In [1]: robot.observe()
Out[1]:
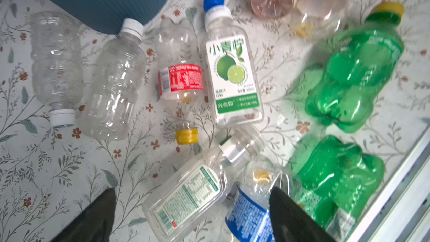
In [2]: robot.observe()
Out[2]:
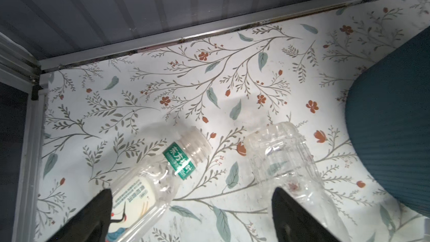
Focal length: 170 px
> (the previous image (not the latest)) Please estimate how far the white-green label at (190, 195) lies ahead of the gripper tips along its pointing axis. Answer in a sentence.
I'd say 63 mm.
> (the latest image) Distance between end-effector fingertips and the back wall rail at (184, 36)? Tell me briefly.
272 mm, roughly.
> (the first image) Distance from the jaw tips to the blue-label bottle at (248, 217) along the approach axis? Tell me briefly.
Roughly 49 mm ahead of the tips.
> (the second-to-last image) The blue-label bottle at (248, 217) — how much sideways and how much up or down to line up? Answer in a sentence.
Adjust 62 mm right and 99 mm down.
